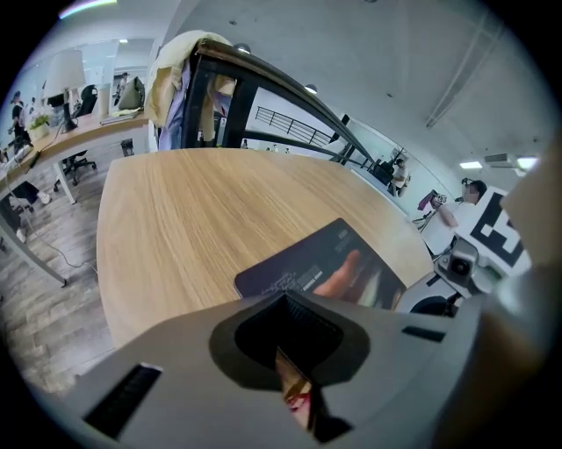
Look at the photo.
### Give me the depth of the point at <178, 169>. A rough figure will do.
17 centimeters

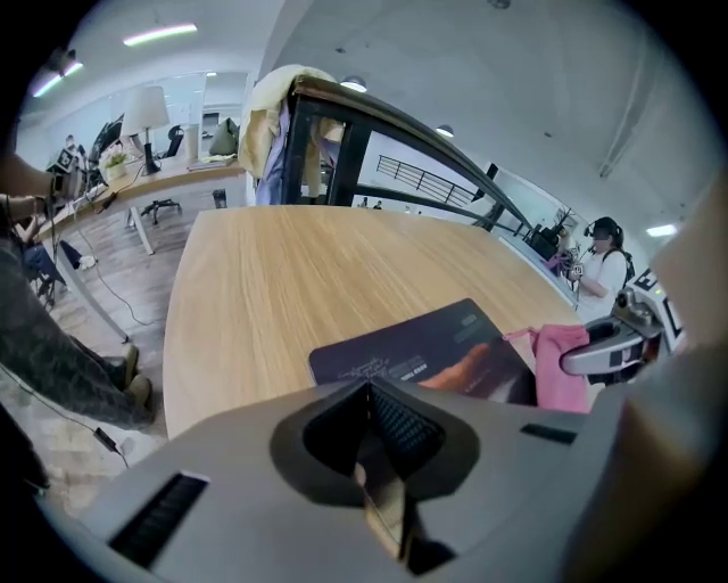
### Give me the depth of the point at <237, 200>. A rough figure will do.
51 centimeters

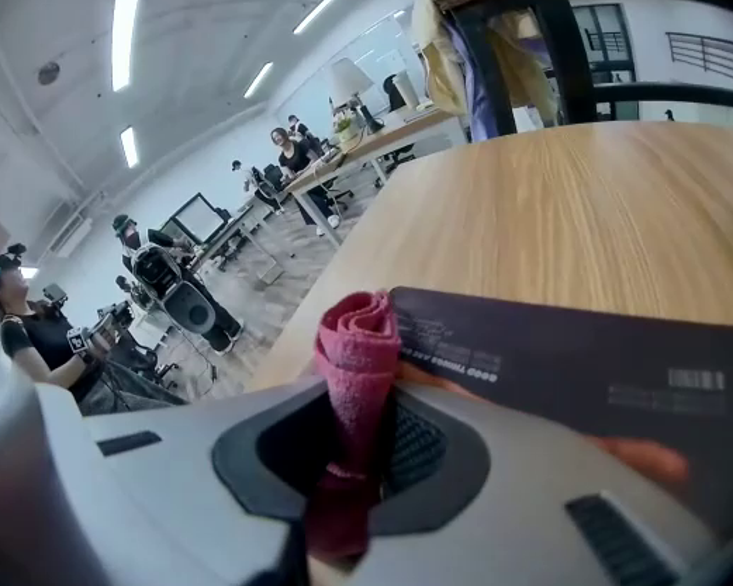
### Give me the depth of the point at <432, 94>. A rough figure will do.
32 centimeters

